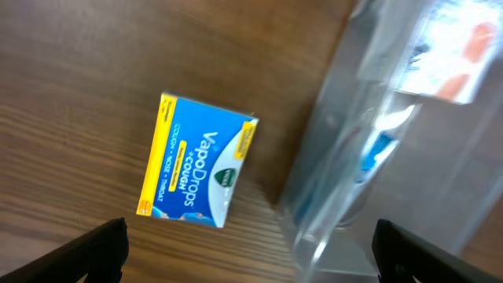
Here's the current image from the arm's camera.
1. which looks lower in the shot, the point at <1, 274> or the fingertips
the point at <1, 274>
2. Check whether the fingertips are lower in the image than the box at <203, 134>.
yes
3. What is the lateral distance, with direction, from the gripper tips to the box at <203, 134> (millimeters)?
left 40
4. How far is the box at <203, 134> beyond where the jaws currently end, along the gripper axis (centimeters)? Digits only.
12.1
